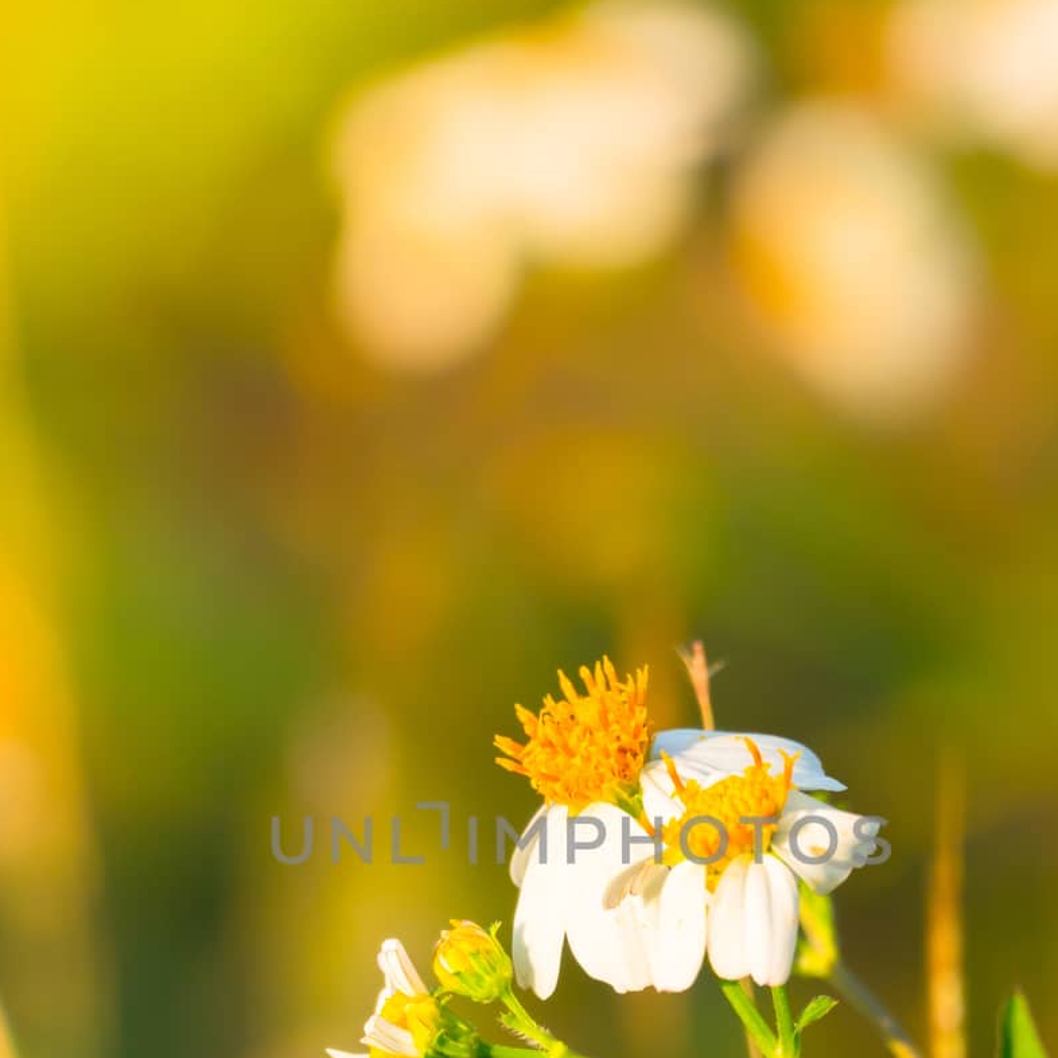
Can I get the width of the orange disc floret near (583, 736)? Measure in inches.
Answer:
0.5 inches
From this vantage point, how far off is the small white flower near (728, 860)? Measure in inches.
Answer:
6.2 inches
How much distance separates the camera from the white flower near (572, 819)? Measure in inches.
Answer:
6.7 inches
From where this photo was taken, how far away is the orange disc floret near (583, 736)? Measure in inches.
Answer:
6.8 inches
